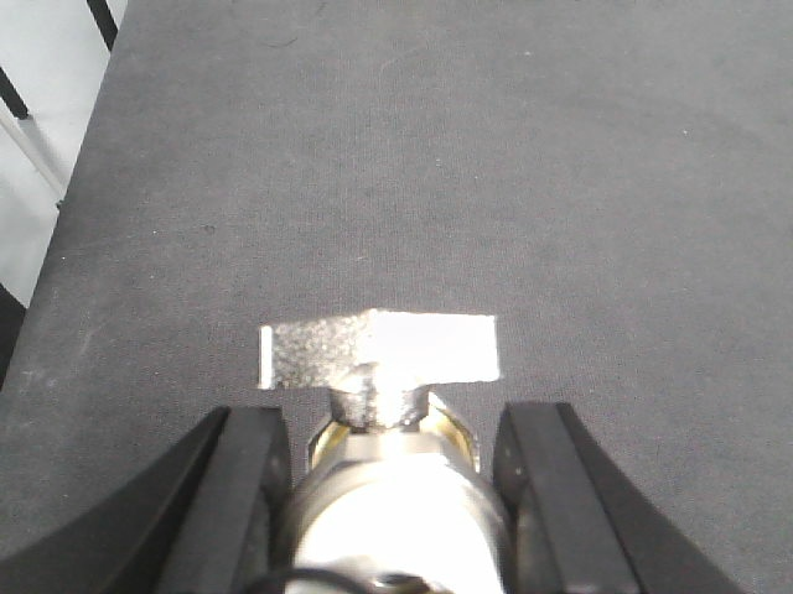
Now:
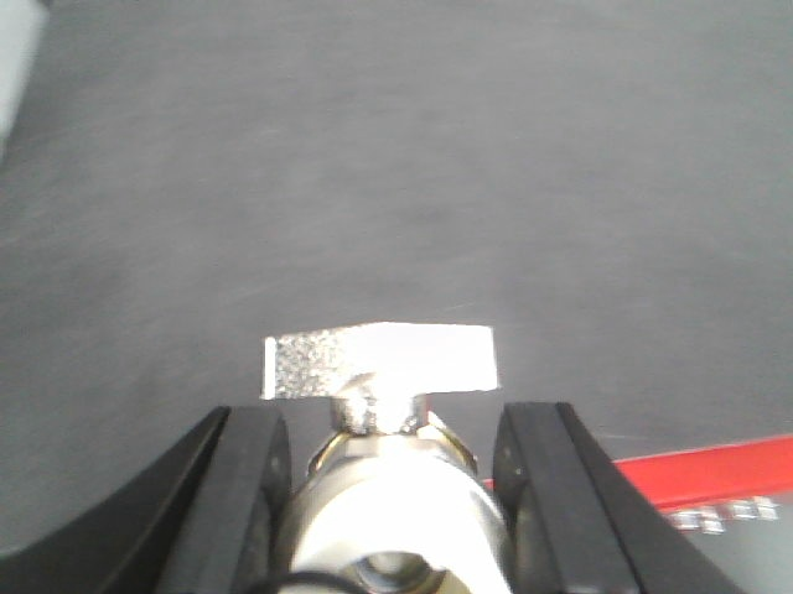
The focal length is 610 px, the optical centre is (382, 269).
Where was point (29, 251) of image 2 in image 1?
[89, 310]
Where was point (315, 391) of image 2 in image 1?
moved
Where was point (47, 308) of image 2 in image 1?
[105, 380]
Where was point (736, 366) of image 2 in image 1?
out of view
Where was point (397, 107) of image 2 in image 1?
[488, 177]
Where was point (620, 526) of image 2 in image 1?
on the gripper
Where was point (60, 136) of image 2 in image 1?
[129, 178]
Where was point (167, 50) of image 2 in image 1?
[246, 88]
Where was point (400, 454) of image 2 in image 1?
moved
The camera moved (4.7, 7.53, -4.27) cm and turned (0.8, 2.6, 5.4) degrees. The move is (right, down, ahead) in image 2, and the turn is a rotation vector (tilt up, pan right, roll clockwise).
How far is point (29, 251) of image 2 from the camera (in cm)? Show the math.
In image 1: (89, 310)
Lens distortion: small
Corrected for the turn = (89, 310) rotated by (-0.8, -2.6, -5.4) degrees = (60, 349)
Parallax in y = 349 - 251 = 98 px
Pixels from centre = 349 - 269 = 80 px
Depth = (focal length × move down - pixels from centre × move ahead) / parallax = (610 × 7.53 - 80 × (-4.27)) / 98 = (4593.3 - (-341.6)) / 98 = 4934.9 / 98 = 50.4 cm
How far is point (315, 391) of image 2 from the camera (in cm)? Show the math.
In image 1: it moved, so can't triangulate
Estimated depth ≈ 11.3 cm
